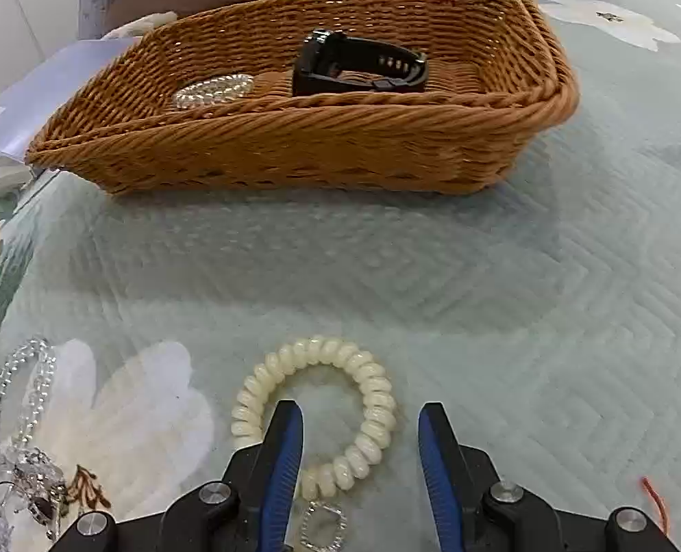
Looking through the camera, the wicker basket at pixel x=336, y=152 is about 16.3cm away.
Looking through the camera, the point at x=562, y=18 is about 34.1cm away.
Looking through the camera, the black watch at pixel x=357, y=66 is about 21.5cm away.
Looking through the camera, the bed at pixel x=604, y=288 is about 14.0cm away.
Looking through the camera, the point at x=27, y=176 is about 29.2cm away.
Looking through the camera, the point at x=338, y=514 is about 11.0cm away.
